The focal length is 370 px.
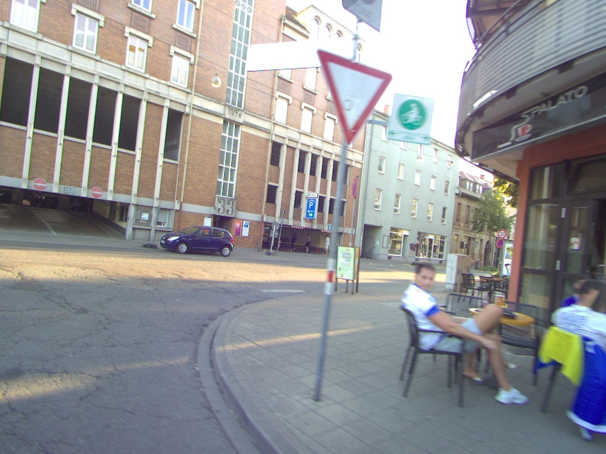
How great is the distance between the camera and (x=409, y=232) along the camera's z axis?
40.7 meters

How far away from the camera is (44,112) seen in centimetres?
2608

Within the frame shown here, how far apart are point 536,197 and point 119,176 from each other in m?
19.9

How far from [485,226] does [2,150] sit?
53.9 metres

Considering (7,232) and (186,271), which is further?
(7,232)

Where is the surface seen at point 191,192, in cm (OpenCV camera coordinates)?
(-714, -215, 2349)

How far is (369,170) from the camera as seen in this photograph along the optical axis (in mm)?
35276

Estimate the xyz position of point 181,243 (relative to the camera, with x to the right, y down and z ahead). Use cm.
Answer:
(-628, 83, 1890)

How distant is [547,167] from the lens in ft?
24.7

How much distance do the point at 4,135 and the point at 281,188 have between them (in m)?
16.9

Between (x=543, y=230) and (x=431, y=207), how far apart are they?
1462 inches

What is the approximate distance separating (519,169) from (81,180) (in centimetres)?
1980

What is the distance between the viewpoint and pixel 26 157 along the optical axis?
690 inches

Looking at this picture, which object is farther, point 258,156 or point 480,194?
point 480,194

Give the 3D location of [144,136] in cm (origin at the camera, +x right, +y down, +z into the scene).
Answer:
(-931, -509, 2154)

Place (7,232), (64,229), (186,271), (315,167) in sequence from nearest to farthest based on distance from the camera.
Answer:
(186,271)
(7,232)
(64,229)
(315,167)

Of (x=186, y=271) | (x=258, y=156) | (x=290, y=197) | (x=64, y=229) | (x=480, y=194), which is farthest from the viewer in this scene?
(x=480, y=194)

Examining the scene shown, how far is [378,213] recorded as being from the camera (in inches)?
1441

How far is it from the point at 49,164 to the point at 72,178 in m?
1.20

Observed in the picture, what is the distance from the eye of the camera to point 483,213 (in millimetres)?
47283

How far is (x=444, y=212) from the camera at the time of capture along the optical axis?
4544 centimetres

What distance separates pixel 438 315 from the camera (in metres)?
3.50

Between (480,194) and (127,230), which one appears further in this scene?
(480,194)
